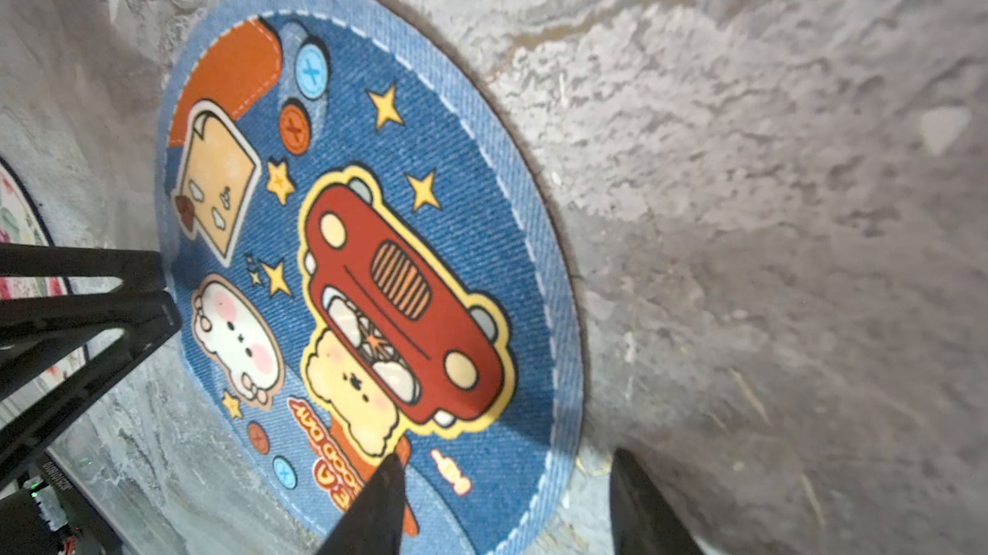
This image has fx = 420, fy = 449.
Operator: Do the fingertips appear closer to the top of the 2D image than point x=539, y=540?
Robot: Yes.
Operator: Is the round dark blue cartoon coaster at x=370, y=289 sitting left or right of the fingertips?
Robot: Left.
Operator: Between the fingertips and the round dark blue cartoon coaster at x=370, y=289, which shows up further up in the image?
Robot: The round dark blue cartoon coaster at x=370, y=289.
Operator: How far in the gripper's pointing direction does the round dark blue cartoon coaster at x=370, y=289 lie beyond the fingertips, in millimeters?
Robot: 39 mm.
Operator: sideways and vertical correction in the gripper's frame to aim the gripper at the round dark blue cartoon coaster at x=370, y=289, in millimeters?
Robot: 42 mm left, 22 mm up.
